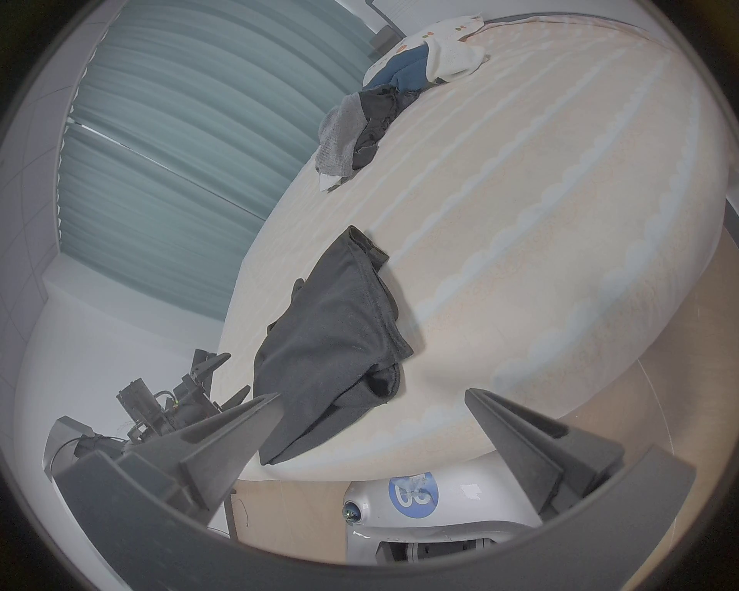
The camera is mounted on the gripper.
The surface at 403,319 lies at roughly 17.5 cm from the camera.
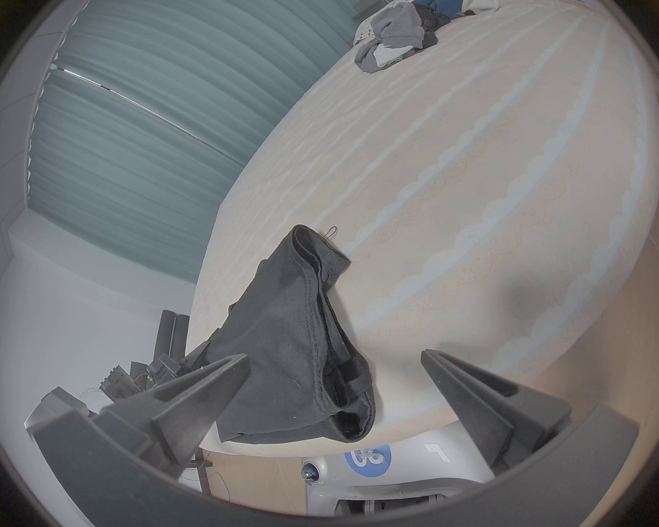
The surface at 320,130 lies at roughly 39.3 cm from the camera.
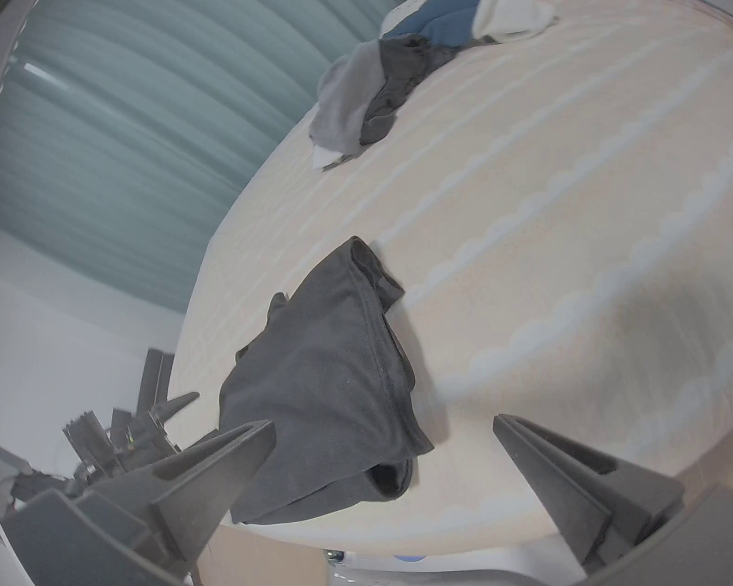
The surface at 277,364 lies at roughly 24.1 cm from the camera.
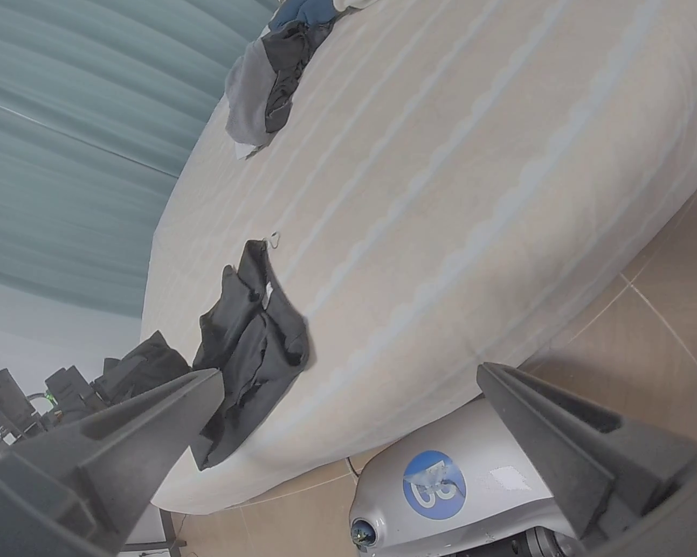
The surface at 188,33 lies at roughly 100.1 cm from the camera.
